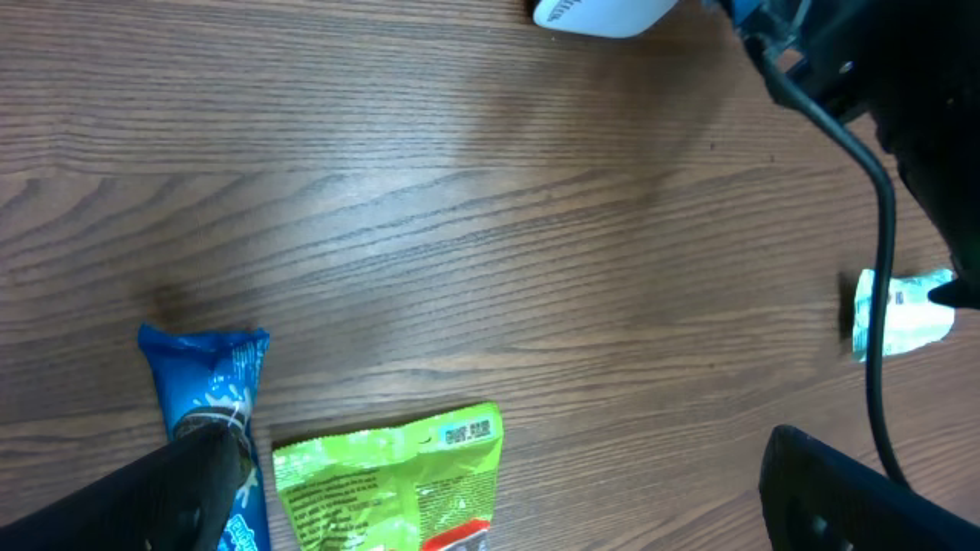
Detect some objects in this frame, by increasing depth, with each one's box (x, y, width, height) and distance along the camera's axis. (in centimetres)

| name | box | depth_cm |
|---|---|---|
| blue plastic packet | [138, 324, 133, 227] | 24.7 |
| green plastic packet | [273, 403, 231, 148] | 31.4 |
| white and teal packet | [853, 269, 103, 92] | 45.5 |

